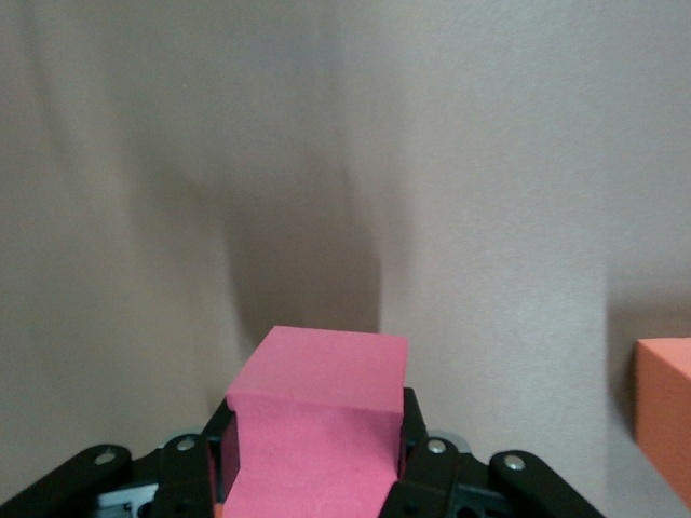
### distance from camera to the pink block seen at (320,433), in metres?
The depth is 0.133 m.

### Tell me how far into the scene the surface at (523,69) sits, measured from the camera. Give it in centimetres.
I'd say 19.0 cm.

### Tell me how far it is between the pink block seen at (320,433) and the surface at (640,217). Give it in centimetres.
Roughly 17.5 cm in a straight line.

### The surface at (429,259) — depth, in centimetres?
Looks like 21.3 cm.

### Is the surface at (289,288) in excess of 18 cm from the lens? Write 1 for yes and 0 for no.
1

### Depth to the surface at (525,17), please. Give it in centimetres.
Roughly 18.6 cm from the viewpoint.

